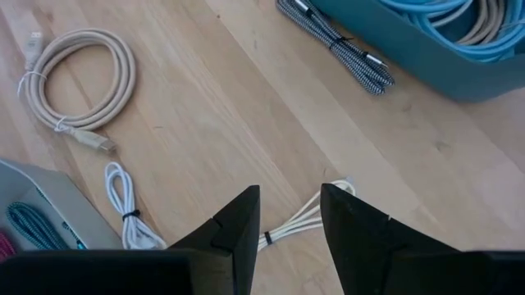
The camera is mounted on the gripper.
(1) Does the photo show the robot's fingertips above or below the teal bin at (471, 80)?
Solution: Below.
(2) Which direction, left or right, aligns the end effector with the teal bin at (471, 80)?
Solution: right
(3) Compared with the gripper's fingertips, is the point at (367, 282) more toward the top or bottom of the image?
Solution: Bottom.
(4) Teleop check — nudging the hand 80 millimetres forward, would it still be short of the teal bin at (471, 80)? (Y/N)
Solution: Y.
